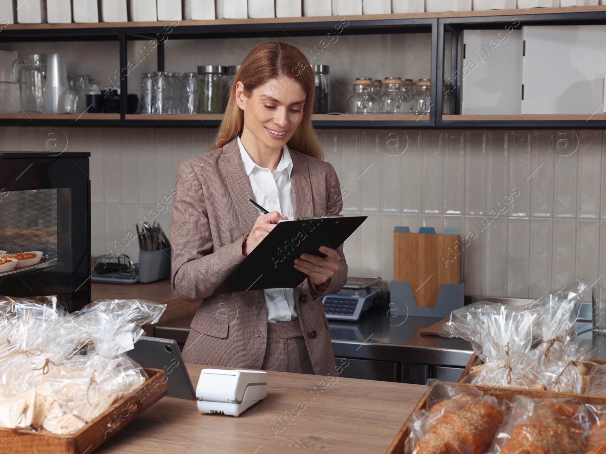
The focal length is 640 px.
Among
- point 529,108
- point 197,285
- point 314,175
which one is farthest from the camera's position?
point 529,108

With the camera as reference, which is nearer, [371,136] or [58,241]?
[58,241]

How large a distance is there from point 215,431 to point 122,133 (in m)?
2.26

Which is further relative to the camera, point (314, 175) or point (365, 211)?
point (365, 211)

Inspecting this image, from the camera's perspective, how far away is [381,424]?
3.47 feet

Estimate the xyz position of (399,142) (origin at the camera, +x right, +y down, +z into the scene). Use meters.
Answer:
(0.40, -0.35, 2.67)

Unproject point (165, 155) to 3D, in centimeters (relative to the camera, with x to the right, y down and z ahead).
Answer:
(-64, -33, 298)

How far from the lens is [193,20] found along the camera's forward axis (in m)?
2.56

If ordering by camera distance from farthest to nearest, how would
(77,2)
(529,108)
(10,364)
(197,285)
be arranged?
(77,2) > (529,108) > (197,285) > (10,364)

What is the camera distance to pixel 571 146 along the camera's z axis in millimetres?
2460

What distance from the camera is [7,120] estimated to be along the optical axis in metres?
2.79

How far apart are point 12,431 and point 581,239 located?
218cm

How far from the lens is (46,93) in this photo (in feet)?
9.28

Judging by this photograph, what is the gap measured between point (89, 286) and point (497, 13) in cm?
162

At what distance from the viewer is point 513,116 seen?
7.35 feet

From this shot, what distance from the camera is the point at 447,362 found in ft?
6.79

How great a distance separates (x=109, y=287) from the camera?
272cm

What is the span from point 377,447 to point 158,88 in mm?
2069

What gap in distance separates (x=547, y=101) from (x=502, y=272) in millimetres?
714

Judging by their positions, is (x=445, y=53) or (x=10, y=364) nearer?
(x=10, y=364)

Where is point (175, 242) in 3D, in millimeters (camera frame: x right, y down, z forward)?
(-315, 38, 1594)

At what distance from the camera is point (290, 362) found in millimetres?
1610

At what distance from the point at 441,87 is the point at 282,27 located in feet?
2.10
